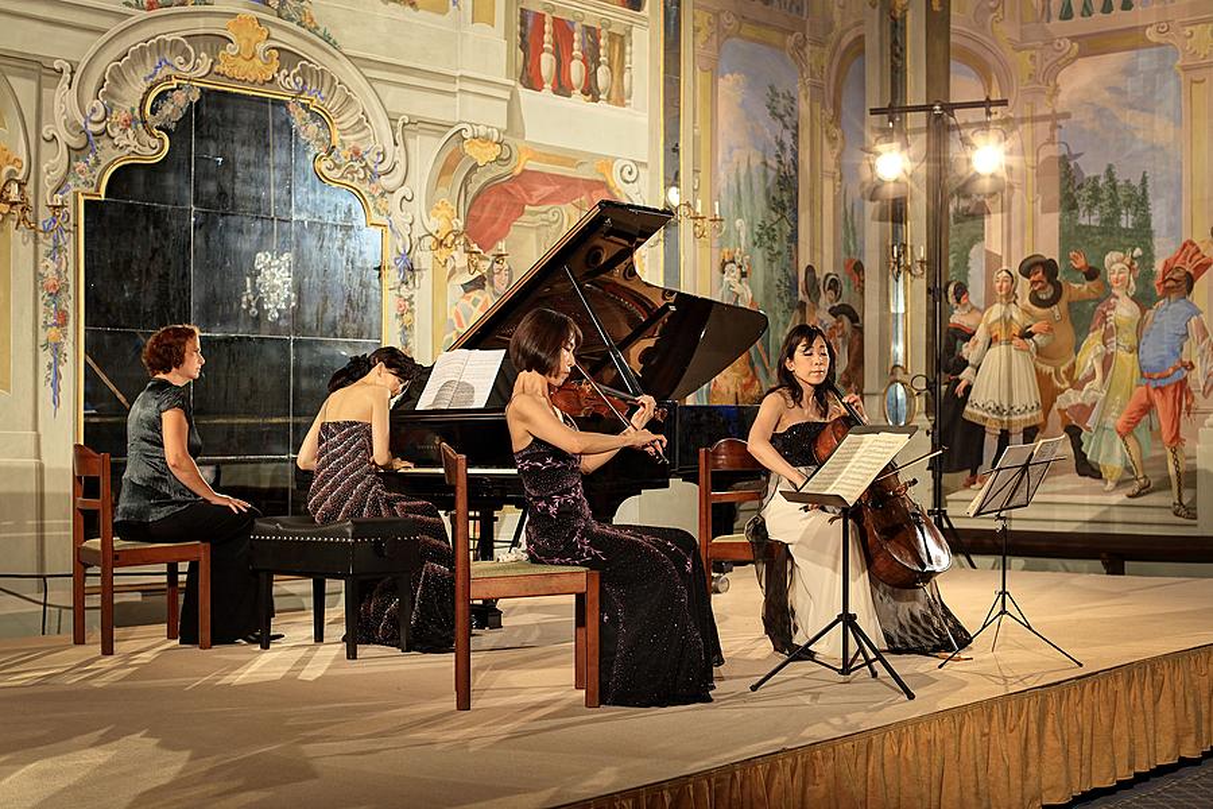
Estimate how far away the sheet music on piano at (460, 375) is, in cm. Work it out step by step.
Endpoints: (415, 409), (505, 351)
Real size ≈ 45.5 cm
Apparent size = √((505 − 415)² + (409 − 351)²) = 107 px
Focal length ≈ 1450 px
Depth = focal length × real size ÷ apparent size = 1450 × 45.5 ÷ 107 = 616.6 cm
